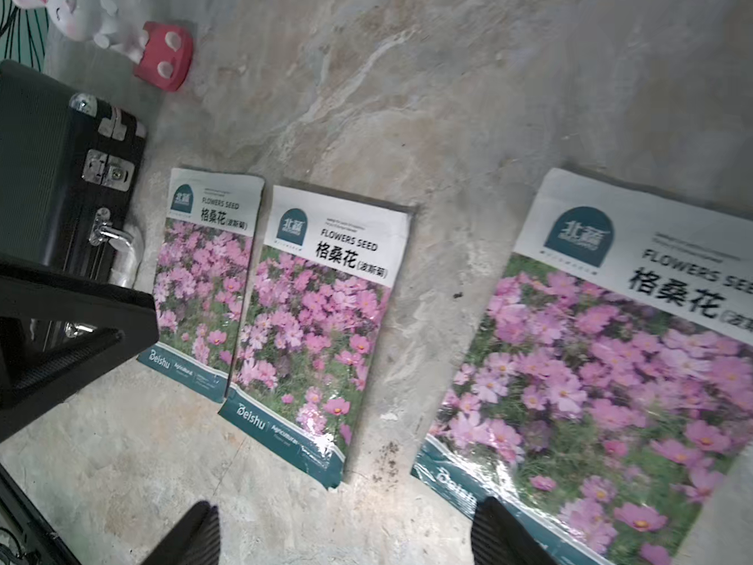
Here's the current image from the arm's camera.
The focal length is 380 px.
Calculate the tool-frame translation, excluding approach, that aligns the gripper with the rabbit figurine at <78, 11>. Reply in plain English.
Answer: Approximately 0.213 m left and 0.148 m up.
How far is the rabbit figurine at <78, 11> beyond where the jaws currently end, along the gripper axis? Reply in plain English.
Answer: About 0.309 m.
